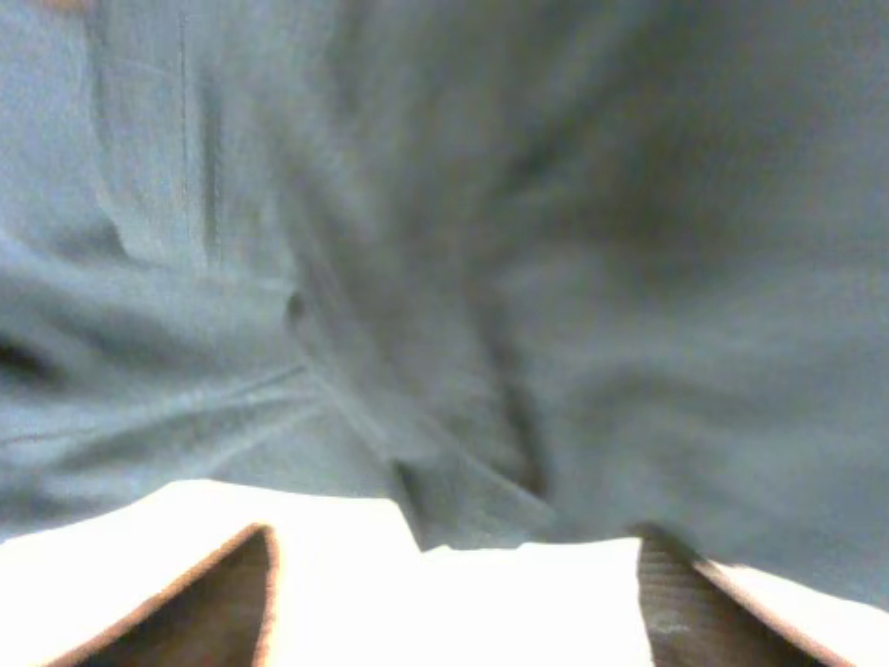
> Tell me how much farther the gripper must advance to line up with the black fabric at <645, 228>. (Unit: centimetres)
about 7 cm
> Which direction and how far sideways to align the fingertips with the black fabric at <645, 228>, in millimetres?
right by 48 mm
